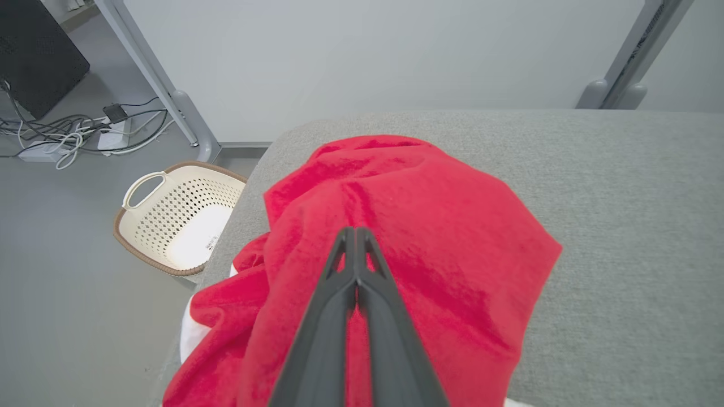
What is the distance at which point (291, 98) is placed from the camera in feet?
2.169

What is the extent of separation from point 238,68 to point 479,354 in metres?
0.710

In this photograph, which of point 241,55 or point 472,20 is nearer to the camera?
point 472,20

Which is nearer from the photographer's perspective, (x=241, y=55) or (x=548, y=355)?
(x=548, y=355)

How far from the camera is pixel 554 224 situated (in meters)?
0.210

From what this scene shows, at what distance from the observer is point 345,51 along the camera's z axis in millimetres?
559

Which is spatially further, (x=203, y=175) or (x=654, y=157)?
(x=203, y=175)

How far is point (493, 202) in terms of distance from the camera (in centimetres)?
14.5

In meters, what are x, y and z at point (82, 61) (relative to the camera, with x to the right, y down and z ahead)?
(-1.395, -0.773, 1.293)

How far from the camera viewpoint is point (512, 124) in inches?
11.73

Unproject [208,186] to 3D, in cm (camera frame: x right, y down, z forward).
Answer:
(-37.2, -7.2, 66.6)

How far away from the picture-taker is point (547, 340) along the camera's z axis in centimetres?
16.3

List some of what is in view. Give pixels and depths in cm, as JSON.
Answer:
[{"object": "red garment", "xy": [452, 226], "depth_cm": 13.7}]

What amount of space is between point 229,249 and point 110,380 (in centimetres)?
59.0

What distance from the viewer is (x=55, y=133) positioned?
1.020 m

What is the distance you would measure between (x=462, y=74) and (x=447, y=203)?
1.774ft

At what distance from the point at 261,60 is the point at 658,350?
72.0 centimetres

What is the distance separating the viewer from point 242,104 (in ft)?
2.261
